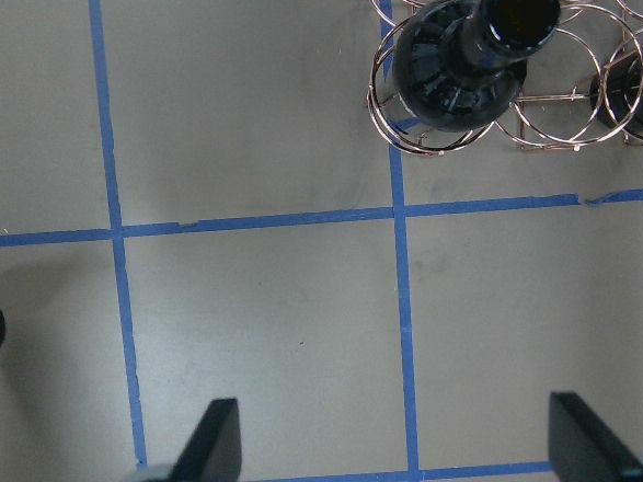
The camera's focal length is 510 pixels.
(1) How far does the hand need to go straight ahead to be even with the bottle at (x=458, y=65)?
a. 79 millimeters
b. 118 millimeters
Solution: a.
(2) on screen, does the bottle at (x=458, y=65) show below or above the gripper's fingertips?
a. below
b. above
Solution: b.
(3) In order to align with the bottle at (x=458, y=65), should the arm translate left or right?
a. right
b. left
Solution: a.
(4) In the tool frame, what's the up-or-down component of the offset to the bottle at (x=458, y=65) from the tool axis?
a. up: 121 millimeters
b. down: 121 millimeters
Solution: a.
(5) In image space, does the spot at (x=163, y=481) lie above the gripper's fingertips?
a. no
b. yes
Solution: a.
